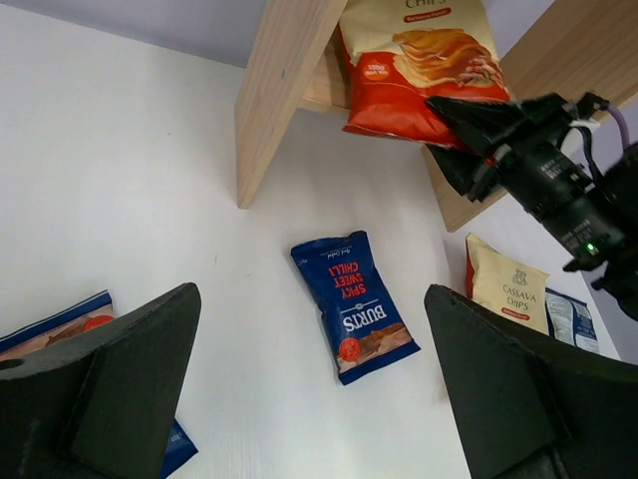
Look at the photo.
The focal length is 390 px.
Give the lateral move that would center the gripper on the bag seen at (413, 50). Right 9 cm
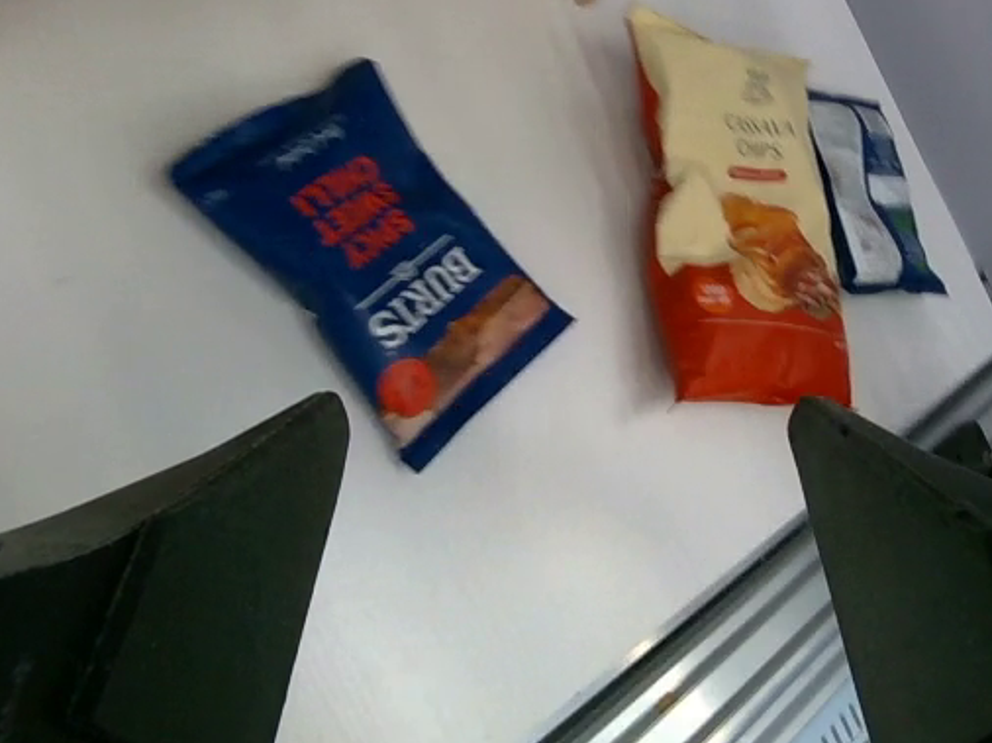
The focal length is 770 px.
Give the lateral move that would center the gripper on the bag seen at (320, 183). Left 13 cm
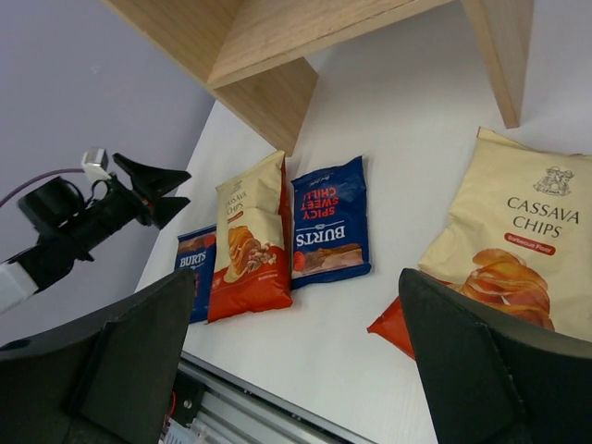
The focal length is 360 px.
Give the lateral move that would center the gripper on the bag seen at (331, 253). Right 5 cm
